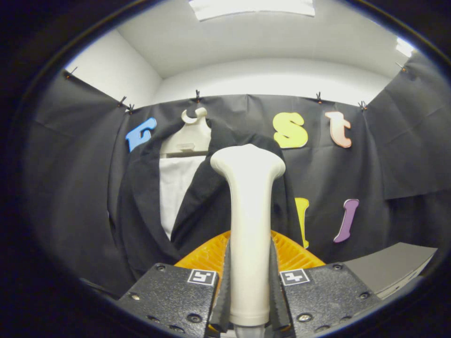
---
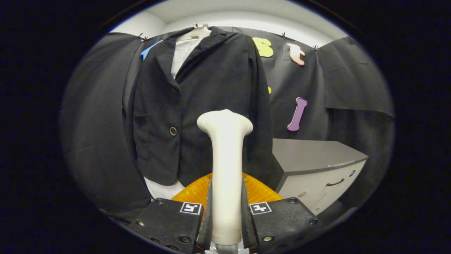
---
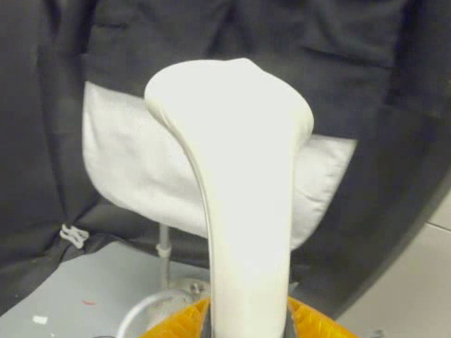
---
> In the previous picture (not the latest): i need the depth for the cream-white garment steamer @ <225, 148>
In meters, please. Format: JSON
{"answer_m": 0.129}
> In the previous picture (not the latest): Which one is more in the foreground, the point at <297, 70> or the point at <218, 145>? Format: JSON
{"answer": "point at <218, 145>"}
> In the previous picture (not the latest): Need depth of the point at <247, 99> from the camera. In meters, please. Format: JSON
{"answer_m": 0.268}
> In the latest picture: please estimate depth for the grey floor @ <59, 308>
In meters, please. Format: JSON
{"answer_m": 0.982}
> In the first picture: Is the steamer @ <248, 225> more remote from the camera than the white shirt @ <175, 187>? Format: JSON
{"answer": false}
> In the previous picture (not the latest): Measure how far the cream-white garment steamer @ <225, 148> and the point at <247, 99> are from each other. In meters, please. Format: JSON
{"answer_m": 0.182}
